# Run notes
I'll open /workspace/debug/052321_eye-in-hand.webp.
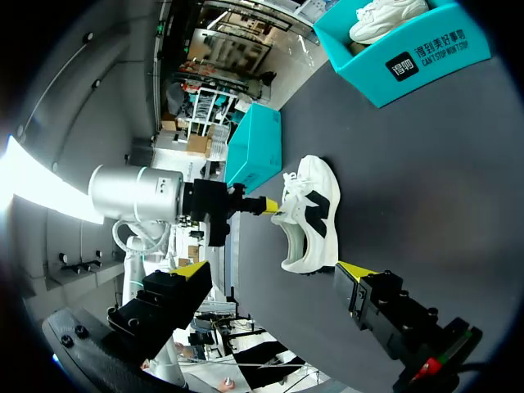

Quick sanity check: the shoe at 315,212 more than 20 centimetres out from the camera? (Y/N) Y
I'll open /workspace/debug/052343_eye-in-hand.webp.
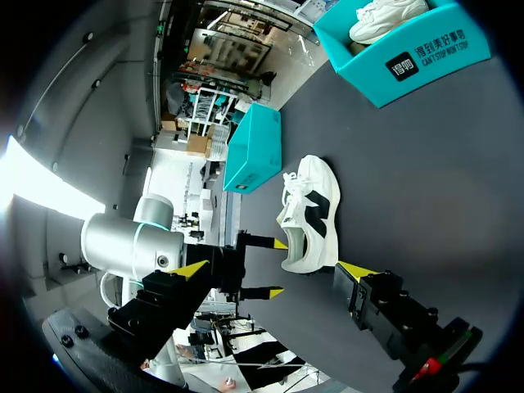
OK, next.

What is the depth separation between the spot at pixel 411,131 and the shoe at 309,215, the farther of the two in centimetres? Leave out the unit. 13.2
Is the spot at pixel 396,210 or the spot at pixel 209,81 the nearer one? spot at pixel 396,210
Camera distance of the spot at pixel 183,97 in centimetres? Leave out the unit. 266.9
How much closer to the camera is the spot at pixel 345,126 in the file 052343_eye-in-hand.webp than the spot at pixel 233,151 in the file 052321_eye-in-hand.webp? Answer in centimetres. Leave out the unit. 58.3
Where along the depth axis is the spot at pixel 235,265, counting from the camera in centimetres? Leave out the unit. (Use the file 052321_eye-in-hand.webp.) 101.9
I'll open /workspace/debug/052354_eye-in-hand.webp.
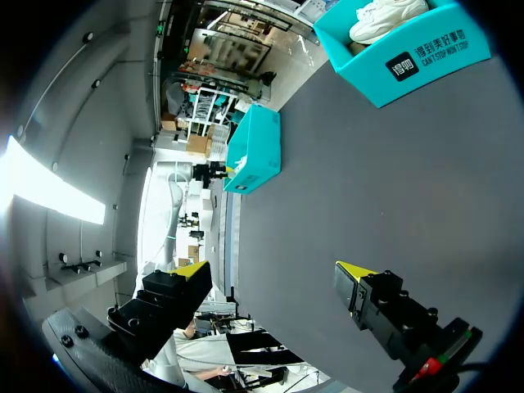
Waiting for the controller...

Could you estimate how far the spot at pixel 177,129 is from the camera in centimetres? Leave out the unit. 431.9
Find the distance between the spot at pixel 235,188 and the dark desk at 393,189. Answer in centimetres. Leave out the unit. 71.8
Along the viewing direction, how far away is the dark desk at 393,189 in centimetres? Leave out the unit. 25.9
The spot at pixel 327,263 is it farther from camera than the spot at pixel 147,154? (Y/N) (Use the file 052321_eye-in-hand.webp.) N
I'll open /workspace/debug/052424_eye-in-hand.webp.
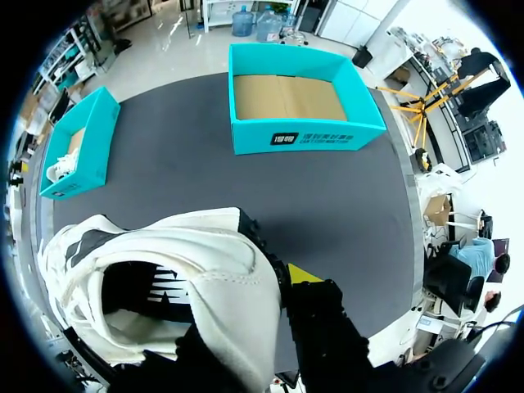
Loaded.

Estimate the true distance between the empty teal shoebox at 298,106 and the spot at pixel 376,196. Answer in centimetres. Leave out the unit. 36.0
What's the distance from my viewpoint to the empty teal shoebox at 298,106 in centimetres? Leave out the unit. 45.3
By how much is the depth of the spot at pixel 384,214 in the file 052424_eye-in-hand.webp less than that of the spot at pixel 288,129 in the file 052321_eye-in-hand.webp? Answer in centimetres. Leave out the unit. 17.1
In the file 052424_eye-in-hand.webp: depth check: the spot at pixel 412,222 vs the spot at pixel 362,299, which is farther spot at pixel 412,222
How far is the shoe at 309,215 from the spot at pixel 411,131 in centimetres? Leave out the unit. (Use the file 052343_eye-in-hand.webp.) 27.3
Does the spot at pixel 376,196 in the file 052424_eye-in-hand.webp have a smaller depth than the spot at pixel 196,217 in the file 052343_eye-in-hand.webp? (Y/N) Y
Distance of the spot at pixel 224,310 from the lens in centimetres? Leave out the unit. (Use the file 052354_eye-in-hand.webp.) 198.7
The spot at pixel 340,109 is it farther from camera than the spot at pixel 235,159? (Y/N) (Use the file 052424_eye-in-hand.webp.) Y
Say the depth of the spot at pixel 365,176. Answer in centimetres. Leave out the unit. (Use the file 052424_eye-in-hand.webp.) 46.7
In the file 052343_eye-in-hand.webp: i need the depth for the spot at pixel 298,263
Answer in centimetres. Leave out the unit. 33.5
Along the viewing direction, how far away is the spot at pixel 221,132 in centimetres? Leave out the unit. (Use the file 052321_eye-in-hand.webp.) 286.9
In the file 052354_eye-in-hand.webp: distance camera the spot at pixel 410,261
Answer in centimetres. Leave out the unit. 20.8
